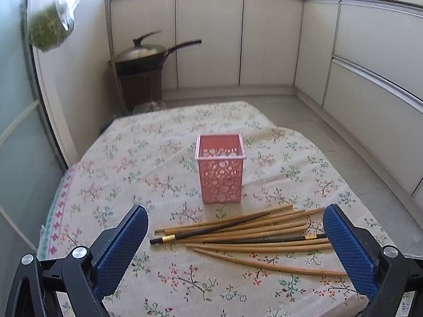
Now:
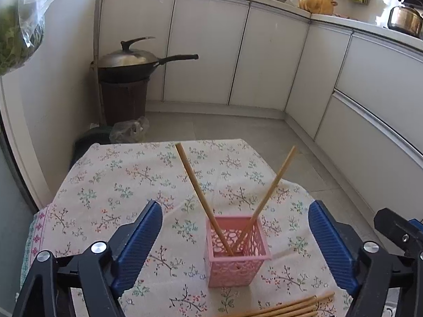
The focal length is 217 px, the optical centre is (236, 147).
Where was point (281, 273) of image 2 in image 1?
[272, 194]
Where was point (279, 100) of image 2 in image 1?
[286, 76]
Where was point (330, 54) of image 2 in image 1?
[325, 24]
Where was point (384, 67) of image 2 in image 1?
[371, 25]
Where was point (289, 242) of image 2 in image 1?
[281, 170]
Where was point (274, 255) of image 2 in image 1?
[266, 179]
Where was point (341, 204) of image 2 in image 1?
[352, 162]
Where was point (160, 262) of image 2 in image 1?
[167, 186]
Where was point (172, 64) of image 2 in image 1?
[181, 53]
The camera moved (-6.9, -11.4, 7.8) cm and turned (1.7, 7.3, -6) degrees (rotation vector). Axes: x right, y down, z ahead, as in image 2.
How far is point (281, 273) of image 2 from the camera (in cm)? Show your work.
In image 1: (272, 194)
Lens distortion: too large to triangulate
Depth ~ 32.0 cm
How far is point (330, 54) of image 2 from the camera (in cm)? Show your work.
In image 1: (325, 24)
Lens distortion: too large to triangulate
Depth ~ 98.7 cm
